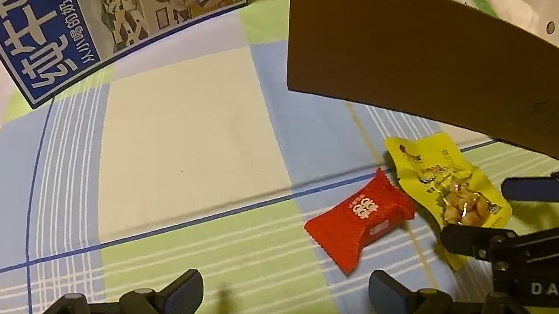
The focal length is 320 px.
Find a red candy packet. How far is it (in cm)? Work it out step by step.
Location: (360, 221)
Endpoints: (325, 251), (396, 187)
Apparent size = √((396 - 325)² + (251 - 187)²) = 96 px
True size ≈ 6.3 cm
Depth = focal length × true size / apparent size = 320 × 6.3 / 96 = 21.0 cm
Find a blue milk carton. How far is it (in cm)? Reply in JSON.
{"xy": [57, 9], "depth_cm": 19.8}
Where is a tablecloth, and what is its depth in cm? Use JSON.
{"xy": [187, 139], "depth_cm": 24.6}
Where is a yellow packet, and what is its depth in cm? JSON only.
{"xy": [446, 182], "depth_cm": 22.1}
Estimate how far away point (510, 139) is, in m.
0.257
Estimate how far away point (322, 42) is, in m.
0.221
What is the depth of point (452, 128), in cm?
26.4
